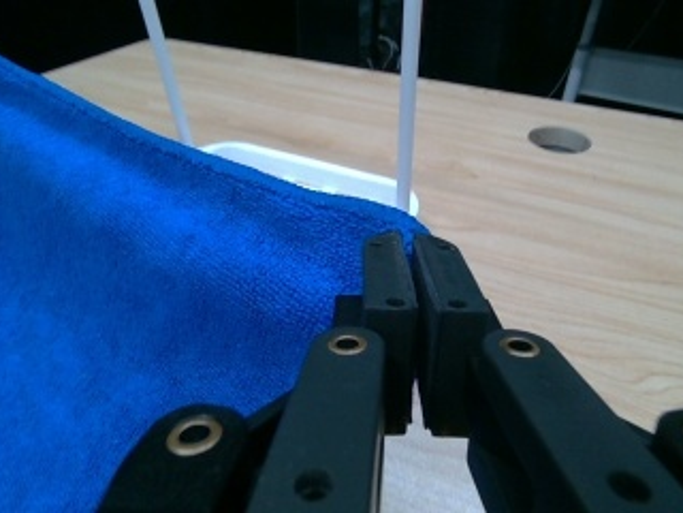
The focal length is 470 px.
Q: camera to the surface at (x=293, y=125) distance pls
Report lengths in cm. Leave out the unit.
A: 41.1
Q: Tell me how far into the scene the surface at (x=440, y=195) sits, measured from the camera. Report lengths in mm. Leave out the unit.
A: 314
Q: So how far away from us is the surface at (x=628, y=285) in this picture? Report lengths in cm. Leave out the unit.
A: 23.8
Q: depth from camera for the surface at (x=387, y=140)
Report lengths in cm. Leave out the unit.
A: 38.2
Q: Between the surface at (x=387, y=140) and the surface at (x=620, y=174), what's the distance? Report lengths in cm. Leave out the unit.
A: 17.8
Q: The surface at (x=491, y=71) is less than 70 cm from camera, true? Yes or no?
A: No.
